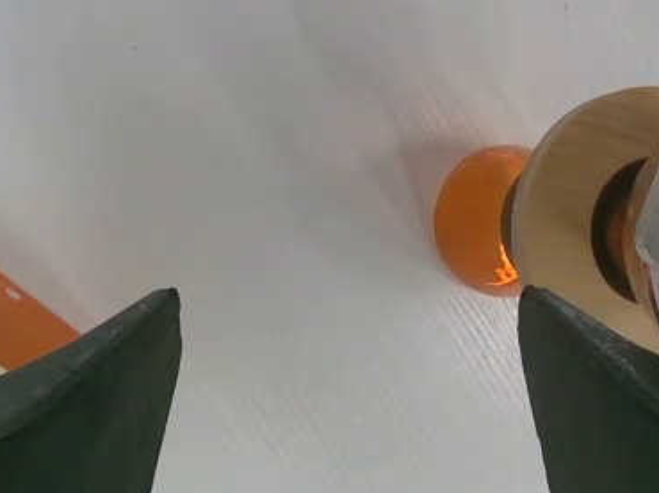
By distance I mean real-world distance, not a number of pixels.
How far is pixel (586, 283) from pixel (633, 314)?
24 millimetres.
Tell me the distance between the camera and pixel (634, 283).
273 millimetres.
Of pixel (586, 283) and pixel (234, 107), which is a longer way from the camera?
Pixel (234, 107).
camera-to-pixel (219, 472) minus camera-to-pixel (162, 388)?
251 millimetres.
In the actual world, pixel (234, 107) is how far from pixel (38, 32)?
106 millimetres.
